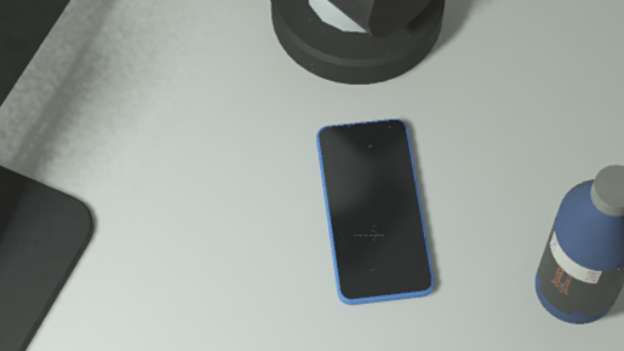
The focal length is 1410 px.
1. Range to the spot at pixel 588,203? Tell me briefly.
It's roughly 90.1 centimetres from the lens.
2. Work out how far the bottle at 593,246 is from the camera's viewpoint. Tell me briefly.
It's 90.8 centimetres away.
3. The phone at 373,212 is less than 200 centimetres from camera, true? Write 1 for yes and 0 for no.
1
